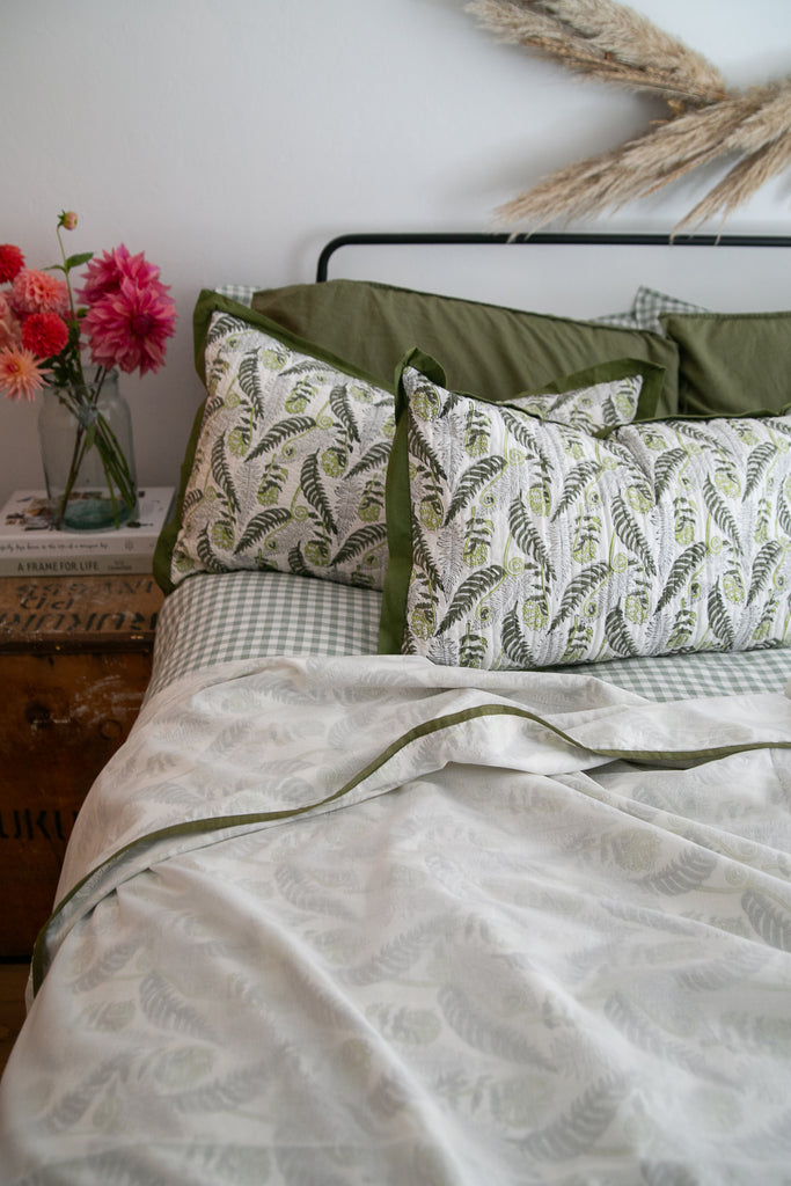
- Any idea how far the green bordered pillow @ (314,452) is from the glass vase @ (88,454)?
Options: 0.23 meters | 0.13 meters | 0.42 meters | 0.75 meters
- 0.42 meters
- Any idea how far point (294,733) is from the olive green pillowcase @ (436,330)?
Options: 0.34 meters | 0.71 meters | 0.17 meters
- 0.71 meters
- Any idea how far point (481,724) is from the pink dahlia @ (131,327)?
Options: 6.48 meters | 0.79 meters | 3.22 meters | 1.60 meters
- 0.79 meters
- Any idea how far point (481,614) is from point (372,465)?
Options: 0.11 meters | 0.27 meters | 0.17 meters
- 0.27 meters
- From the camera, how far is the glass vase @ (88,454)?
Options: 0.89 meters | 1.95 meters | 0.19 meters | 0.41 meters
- 1.95 meters
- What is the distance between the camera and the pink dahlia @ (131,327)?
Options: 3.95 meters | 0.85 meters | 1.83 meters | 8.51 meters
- 1.83 meters
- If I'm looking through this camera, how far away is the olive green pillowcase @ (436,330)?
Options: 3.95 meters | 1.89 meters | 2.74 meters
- 1.89 meters
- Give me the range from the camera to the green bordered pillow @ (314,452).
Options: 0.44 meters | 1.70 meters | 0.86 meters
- 1.70 meters
